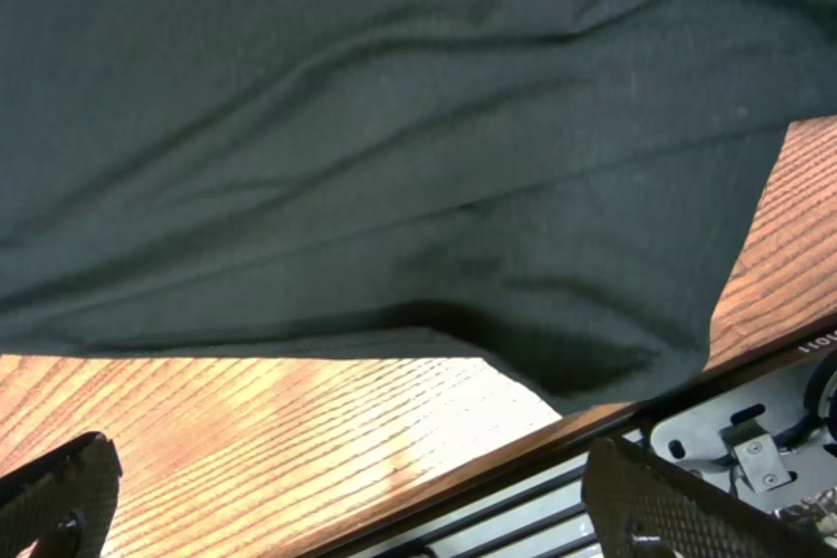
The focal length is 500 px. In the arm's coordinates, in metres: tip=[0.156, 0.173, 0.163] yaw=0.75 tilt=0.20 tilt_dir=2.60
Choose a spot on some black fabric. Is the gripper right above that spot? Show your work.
Black fabric: at (335, 179)
Where the gripper would land: (371, 267)
Error right in the image ≈ -0.019 m
Error up in the image ≈ 0.045 m
Image right, in the arm's axes = (cos(yaw), sin(yaw)) = (cos(0.75), sin(0.75)) = (0.732, 0.682)
Image up, in the arm's axes = (-sin(yaw), cos(yaw)) = (-0.682, 0.732)
Move = error right · image right + error up · image up = -0.019 · (0.732, 0.682) + 0.045 · (-0.682, 0.732) = (-0.045, 0.020) m
New position = tip + move = (0.156, 0.173) + (-0.045, 0.020) = (0.111, 0.193) m
Length of the move = √((-0.045)² + 0.020²) = 0.049 m
Lined up (within 0.02 m)? 0.049 ≥ 0.02, so no
